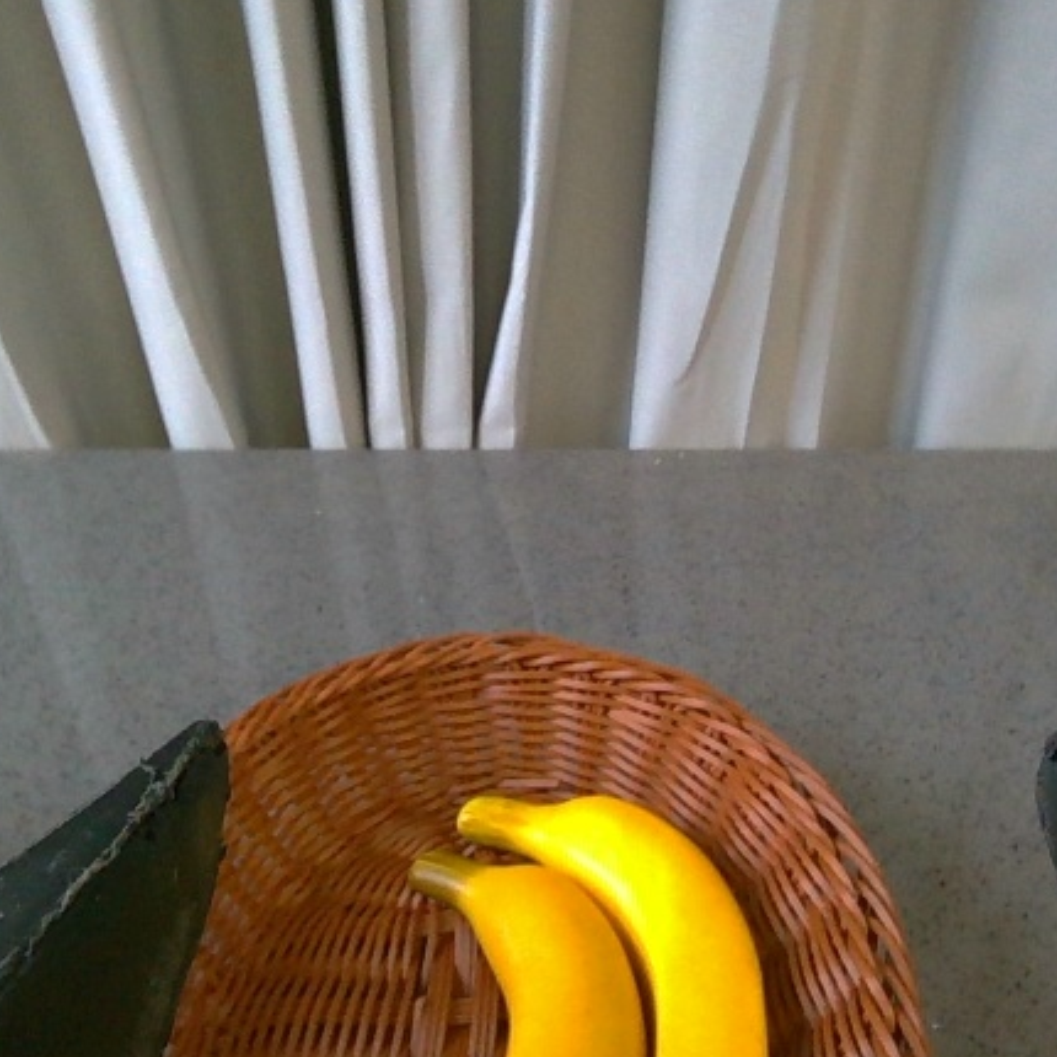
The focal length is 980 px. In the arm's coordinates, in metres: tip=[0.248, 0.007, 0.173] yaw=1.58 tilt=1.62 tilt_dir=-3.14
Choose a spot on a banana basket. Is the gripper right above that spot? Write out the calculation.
Banana basket: pixel (797, 868)
Spot straight below the gripper: below the image
Error right in the image ≈ 0.064 m
Error up in the image ≈ 0.151 m
Image right, in the arm's axes = (cos(yaw), sin(yaw)) = (cos(1.58), sin(1.58)) = (-0.009, 1.000)
Image up, in the arm's axes = (-sin(yaw), cos(yaw)) = (-1.000, -0.009)
Move = error right × image right + error up × image up = 0.064 × (-0.009, 1.000) + 0.151 × (-1.000, -0.009) = (-0.152, 0.063) m
Goal = tip + move = (0.248, 0.007) + (-0.152, 0.063) = (0.096, 0.070) m
Distance to move = √((-0.152)² + 0.063²) = 0.165 m
Lined up (within 0.02 m)? 0.165 ≥ 0.02, so no
